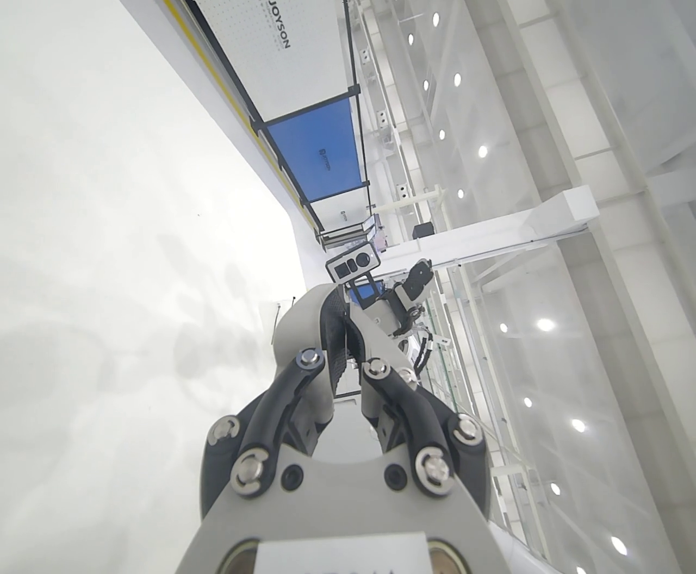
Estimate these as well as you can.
How much distance separates the camera from pixel [457, 47] (m)? Return JSON. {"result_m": 3.52}
How much distance separates the camera from pixel [440, 173] (m)? Return JSON. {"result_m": 4.58}
How much distance separates the camera from pixel [352, 222] (m)? Return JSON. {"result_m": 3.54}
How much distance separates the camera from pixel [485, 29] (m)? Return JSON. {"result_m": 3.06}
How much distance separates the camera from pixel [138, 182] (m)? Return JSON. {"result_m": 0.24}
How much distance separates the camera from pixel [271, 136] (m)? Return JSON. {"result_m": 2.19}
